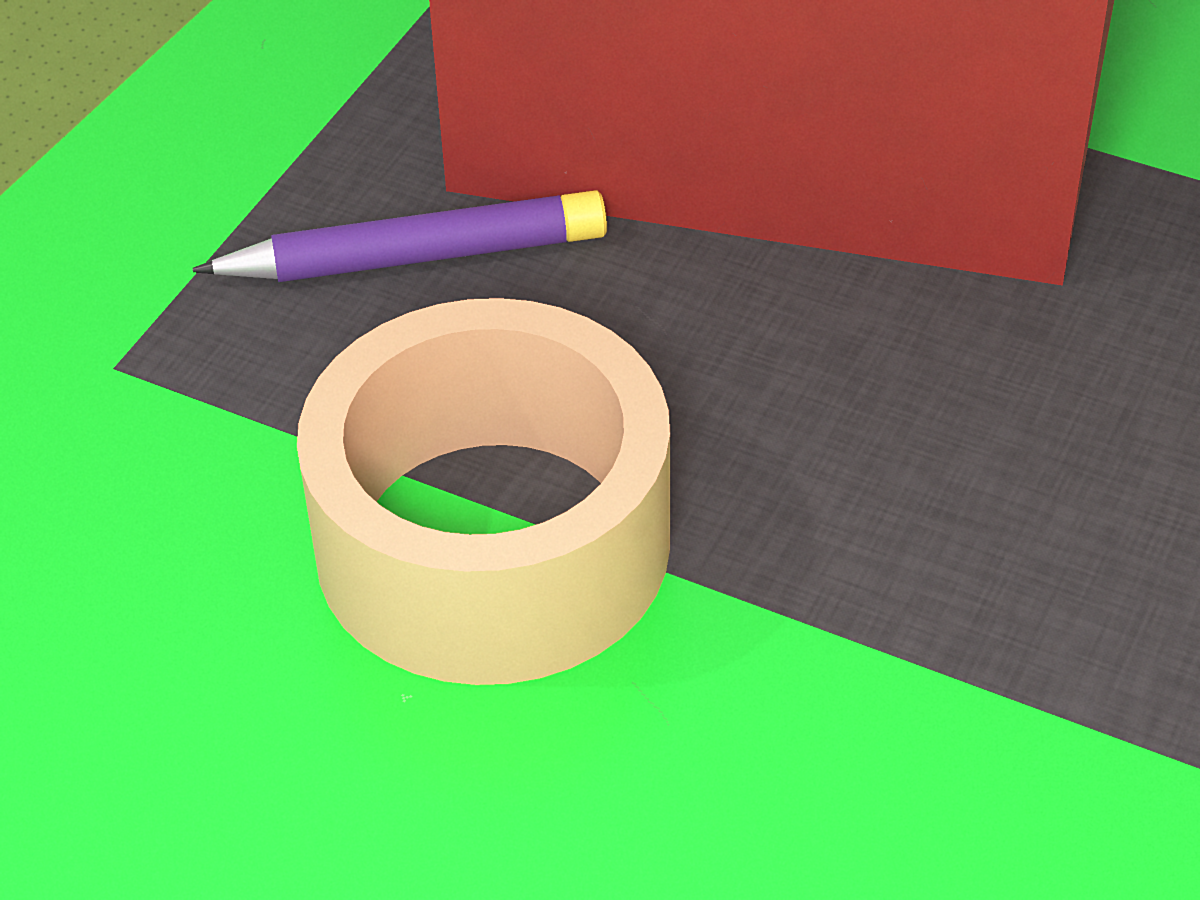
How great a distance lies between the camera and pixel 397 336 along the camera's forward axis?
69.7 centimetres

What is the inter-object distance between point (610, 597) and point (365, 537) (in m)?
0.07

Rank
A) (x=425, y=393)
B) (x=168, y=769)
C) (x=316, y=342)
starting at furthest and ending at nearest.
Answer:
(x=316, y=342), (x=425, y=393), (x=168, y=769)

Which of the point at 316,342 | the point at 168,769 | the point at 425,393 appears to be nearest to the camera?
the point at 168,769

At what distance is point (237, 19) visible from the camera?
87.4 cm

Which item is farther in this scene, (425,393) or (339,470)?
(425,393)

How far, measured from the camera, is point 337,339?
765mm

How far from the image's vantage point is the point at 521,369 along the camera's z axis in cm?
70.9

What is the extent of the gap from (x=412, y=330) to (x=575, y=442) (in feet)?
0.20

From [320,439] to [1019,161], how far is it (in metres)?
0.23

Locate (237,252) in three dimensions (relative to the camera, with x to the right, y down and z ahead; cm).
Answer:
(-11.3, -6.2, 77.6)

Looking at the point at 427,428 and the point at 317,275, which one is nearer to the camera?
the point at 427,428

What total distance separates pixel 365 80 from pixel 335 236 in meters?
0.10

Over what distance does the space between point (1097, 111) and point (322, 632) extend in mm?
326

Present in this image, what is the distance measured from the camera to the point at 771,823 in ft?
2.11

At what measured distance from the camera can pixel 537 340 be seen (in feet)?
2.29

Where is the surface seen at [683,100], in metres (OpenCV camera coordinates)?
(0.025, -0.106, 0.758)

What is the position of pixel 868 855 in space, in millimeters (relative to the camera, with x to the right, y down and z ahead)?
(68, 103, 635)

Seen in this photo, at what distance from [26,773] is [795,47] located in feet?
0.99

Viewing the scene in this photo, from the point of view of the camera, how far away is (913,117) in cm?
74.0

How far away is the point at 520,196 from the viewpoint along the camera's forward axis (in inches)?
31.64

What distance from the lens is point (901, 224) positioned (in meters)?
0.77
